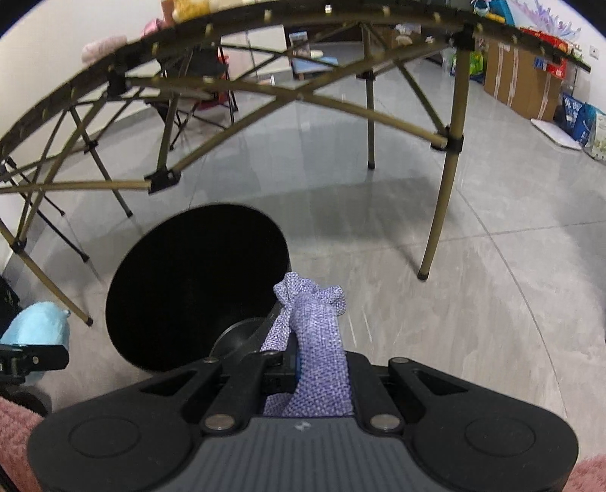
Looking through the camera, the lilac woven drawstring pouch at pixel <314, 341> is about 0.10m away.
Measured from the camera, pixel <409, 461> is 0.04m away.
Straight-line distance, pixel <357, 102> to the lilac woven drawstring pouch at pixel <314, 341>: 1.42m.
The z-distance from the camera to pixel <130, 209> is 0.85m.
Pixel <500, 347> is at a depth of 0.44m.
